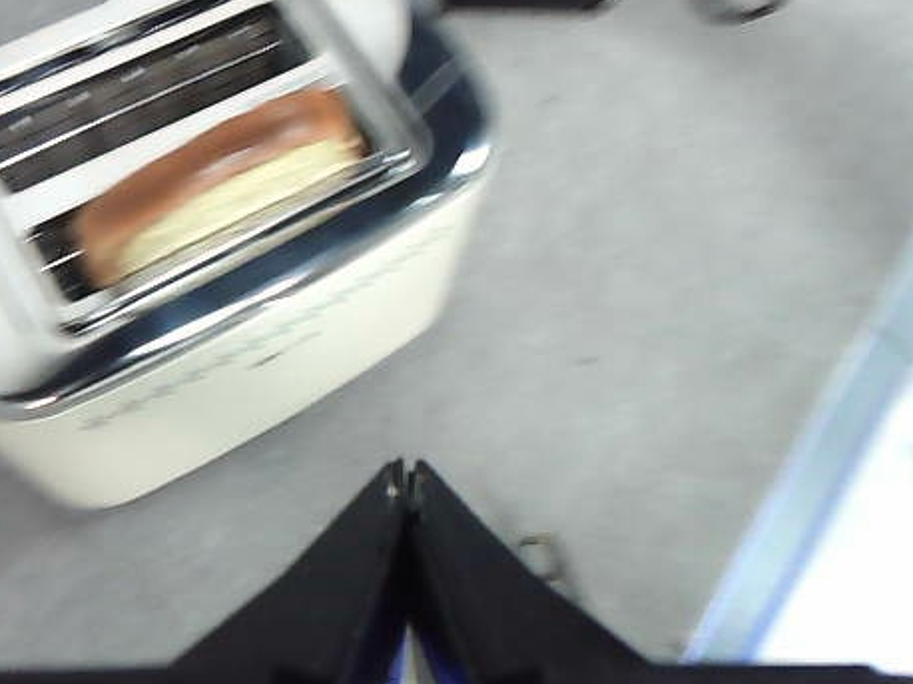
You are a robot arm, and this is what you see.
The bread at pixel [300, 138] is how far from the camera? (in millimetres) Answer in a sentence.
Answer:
The bread at pixel [300, 138] has a depth from the camera of 335 millimetres.
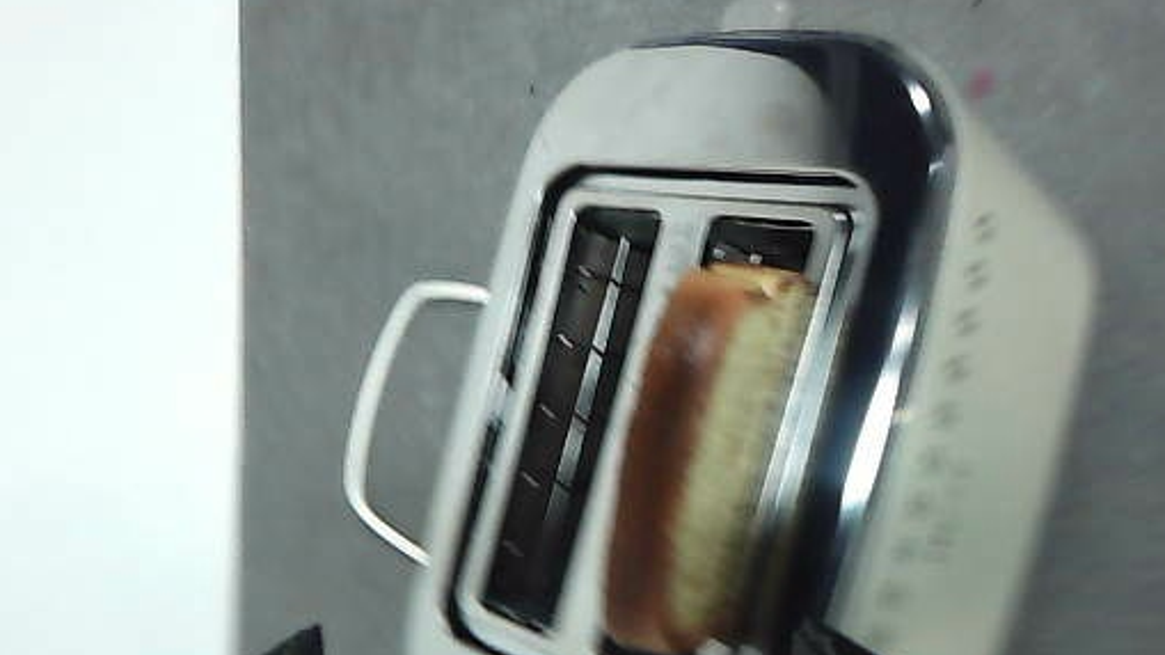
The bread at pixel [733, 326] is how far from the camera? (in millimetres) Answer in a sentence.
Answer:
The bread at pixel [733, 326] has a depth from the camera of 271 millimetres.
